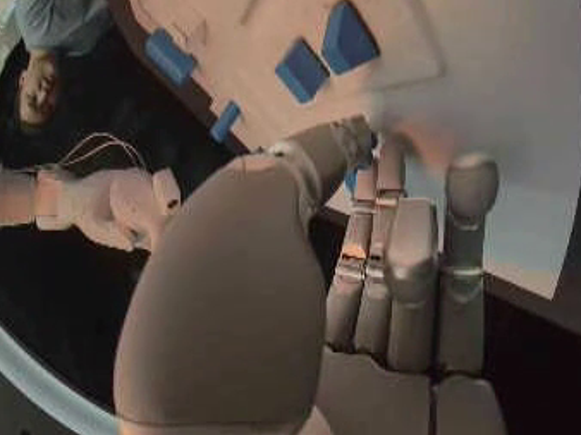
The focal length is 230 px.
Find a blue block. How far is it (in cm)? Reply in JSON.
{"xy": [349, 43], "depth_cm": 7.3}
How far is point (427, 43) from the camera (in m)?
0.066
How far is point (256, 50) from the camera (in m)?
0.139
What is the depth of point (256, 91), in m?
0.192
